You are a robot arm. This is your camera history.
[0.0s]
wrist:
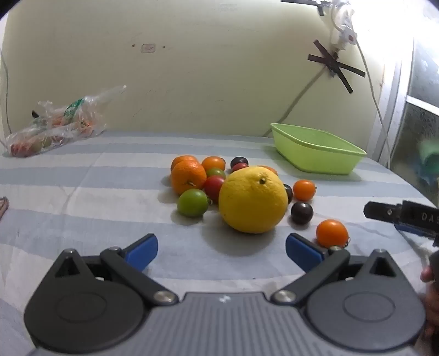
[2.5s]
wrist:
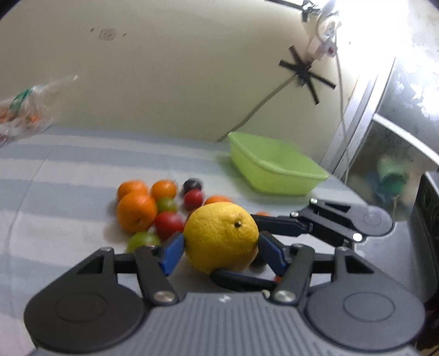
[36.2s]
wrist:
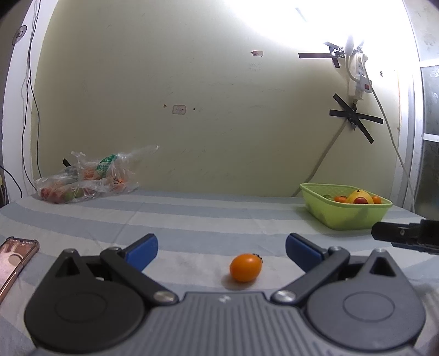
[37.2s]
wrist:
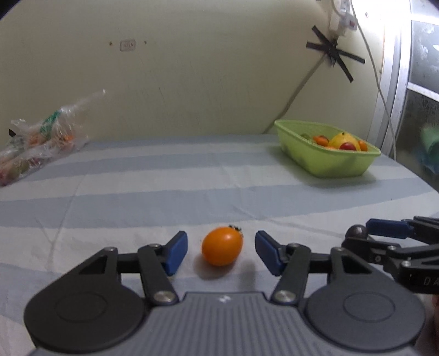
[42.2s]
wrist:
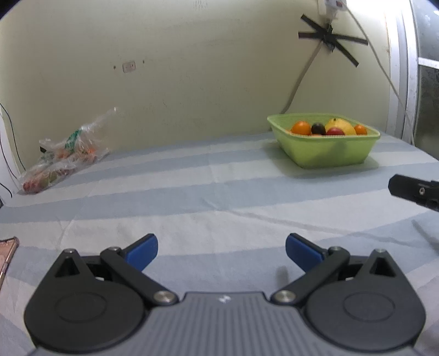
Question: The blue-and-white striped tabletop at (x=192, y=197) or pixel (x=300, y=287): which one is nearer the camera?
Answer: pixel (x=300, y=287)

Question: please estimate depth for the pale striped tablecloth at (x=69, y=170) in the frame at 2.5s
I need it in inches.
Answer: 9.2

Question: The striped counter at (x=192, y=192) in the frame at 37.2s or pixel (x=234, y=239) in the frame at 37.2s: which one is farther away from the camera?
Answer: striped counter at (x=192, y=192) in the frame at 37.2s

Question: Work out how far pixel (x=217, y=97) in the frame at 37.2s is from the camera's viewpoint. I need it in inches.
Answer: 16.8

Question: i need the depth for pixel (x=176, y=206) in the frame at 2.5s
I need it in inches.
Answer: 8.6

